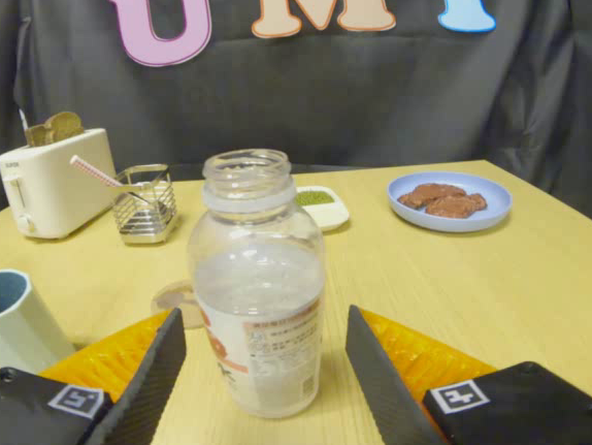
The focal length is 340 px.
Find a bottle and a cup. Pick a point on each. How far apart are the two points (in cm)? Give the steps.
Bottle: pixel (258, 244), depth ~ 13.0 cm
Cup: pixel (29, 337), depth ~ 15.1 cm
Offset across the image ~ 17.3 cm
Depth offset = 15.1 - 13.0 = 2.1 cm
Distance = sqrt(offset across the image**2 + depth offset**2) = sqrt(17.3**2 + 2.1**2) = 17.4 cm
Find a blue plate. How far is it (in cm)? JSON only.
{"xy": [473, 184], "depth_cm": 46.5}
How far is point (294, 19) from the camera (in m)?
0.681
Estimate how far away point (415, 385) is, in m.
0.079
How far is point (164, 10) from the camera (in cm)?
70.7
